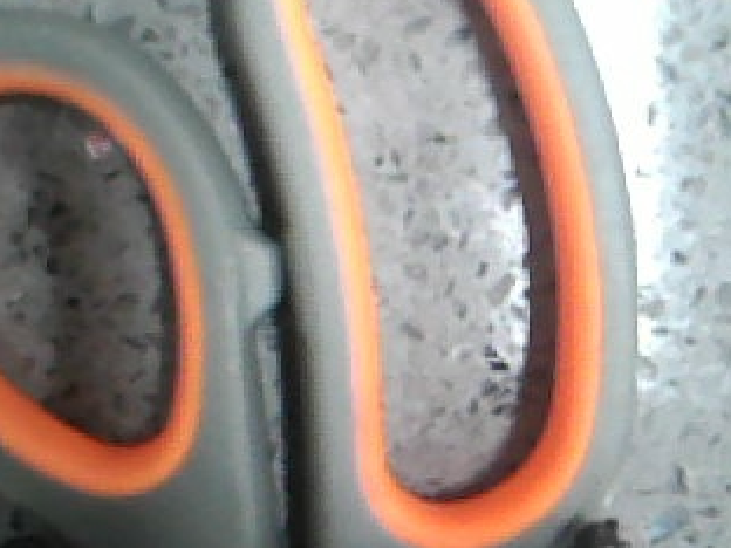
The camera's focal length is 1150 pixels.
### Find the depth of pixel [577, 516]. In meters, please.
The camera is 0.119 meters from pixel [577, 516].

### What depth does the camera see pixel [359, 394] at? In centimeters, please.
It's about 11.2 centimeters away.

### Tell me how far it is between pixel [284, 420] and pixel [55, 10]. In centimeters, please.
I'd say 4.8 centimeters.

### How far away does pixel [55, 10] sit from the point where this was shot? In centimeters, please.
I'd estimate 11.8 centimeters.

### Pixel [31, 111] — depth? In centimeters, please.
I'd say 11.9 centimeters.

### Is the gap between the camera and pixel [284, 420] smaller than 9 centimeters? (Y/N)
N

